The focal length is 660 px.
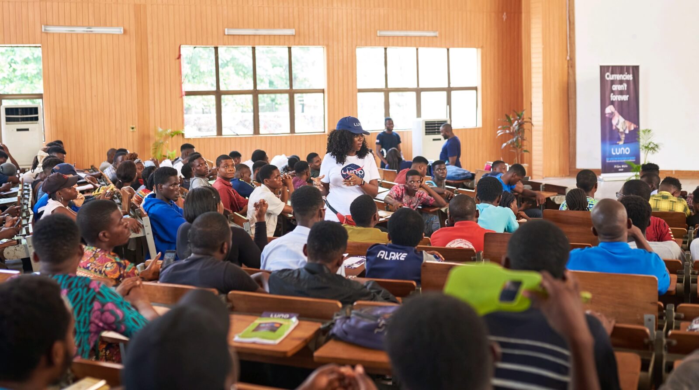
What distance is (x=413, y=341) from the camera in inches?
51.8

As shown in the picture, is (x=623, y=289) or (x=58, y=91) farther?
(x=58, y=91)

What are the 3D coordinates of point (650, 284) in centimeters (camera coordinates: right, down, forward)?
(130, 39, 286)

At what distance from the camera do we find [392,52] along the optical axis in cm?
1454

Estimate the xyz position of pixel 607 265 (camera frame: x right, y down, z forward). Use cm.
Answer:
(129, 35, 331)

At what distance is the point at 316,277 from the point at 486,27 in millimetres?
13298

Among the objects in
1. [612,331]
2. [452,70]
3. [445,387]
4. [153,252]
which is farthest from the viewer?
[452,70]

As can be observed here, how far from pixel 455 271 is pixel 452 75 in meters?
14.2

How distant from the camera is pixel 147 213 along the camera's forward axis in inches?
208

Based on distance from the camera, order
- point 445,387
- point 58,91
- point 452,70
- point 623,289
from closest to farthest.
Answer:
point 445,387, point 623,289, point 58,91, point 452,70

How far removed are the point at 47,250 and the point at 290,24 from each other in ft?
37.9

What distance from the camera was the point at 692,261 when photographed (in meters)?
4.12

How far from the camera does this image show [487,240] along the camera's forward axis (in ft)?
14.0

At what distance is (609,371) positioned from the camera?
1806 millimetres

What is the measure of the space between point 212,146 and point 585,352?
1213 centimetres

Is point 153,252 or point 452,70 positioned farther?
point 452,70

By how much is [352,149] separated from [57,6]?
8885mm

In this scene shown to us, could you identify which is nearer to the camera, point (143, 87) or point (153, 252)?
point (153, 252)

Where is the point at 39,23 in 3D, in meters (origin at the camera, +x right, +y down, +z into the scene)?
(-5.60, -3.10, 11.94)

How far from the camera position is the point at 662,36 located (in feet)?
41.8

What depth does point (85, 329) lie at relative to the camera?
2.48m

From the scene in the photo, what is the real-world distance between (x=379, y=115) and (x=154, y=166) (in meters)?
7.56

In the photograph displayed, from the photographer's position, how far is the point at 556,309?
4.98ft
